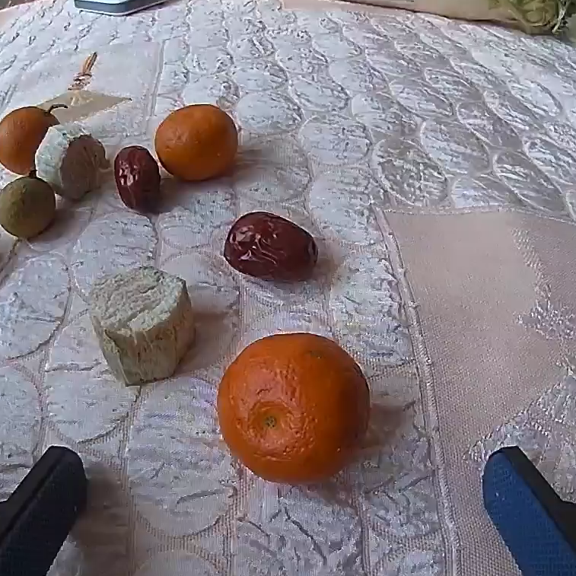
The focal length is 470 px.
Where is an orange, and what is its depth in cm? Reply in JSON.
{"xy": [294, 406], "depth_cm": 9.2}
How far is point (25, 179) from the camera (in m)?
0.152
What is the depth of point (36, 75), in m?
0.258
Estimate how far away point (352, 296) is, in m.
0.143
